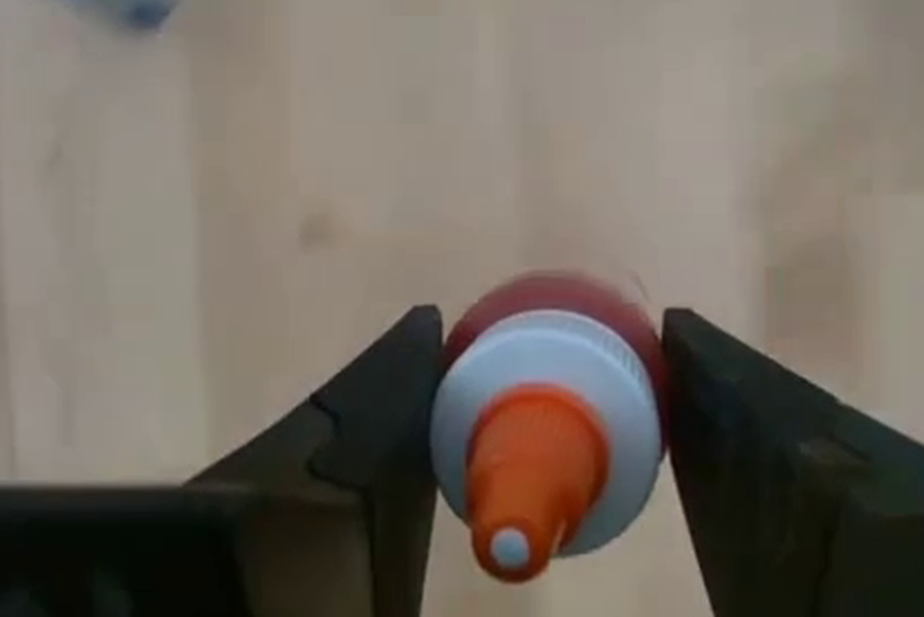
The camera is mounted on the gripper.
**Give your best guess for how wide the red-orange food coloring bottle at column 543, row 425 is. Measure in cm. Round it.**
~3cm

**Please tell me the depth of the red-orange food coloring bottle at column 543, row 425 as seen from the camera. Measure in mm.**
~77mm

